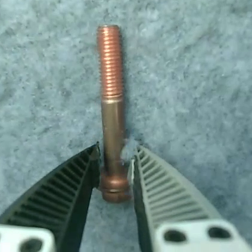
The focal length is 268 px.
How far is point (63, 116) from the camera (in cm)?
12.1
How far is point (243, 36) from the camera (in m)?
0.105
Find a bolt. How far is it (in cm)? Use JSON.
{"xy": [111, 103], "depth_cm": 10.7}
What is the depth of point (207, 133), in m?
0.120
